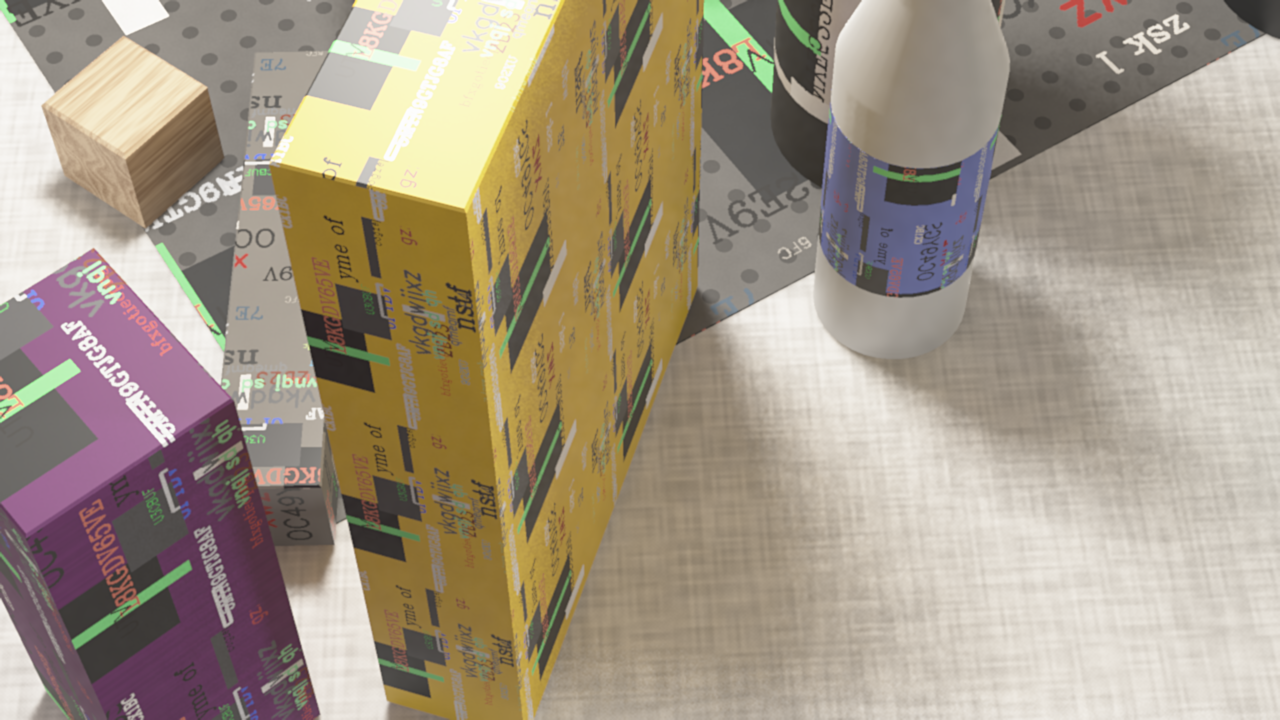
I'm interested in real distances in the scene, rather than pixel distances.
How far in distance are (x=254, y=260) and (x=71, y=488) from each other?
0.25 m

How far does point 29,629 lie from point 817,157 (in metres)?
0.37

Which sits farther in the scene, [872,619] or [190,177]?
[190,177]

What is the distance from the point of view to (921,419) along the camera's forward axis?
86.3 cm

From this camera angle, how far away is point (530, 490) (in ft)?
2.27

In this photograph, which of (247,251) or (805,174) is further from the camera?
(805,174)

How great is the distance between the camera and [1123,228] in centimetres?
91.4

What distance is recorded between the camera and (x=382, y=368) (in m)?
0.61

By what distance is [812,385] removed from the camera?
2.860 feet

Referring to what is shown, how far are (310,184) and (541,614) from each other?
24.3 centimetres

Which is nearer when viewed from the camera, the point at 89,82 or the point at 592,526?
the point at 592,526

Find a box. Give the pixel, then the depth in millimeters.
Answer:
(134, 517), 636 millimeters

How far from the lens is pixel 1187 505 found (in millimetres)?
840

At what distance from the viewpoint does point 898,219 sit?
2.647ft

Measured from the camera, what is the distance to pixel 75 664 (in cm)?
68.1

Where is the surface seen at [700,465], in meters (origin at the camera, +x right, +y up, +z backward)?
(0.023, -0.040, -0.851)

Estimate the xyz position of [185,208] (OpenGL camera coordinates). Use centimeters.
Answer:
(-18.5, 6.2, -92.2)

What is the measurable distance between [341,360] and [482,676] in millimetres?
173
